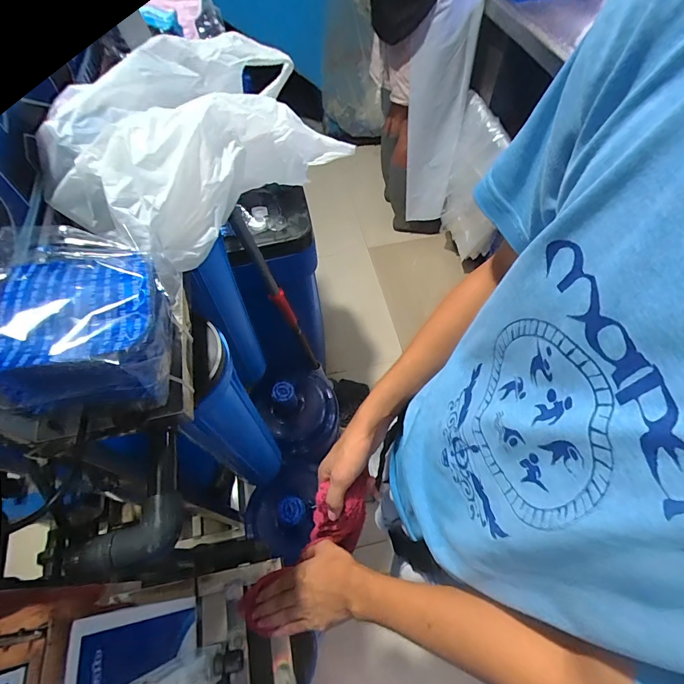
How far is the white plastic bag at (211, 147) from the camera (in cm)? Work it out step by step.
Opposite edges: (76, 224), (286, 54)
Physical size ≈ 32.5 cm
Size in the image = √((286 − 76)² + (224 − 54)²) = 270 px
Focal length ≈ 390 px
Depth = focal length × physical size ÷ size in the image = 390 × 32.5 ÷ 270 = 46.9 cm
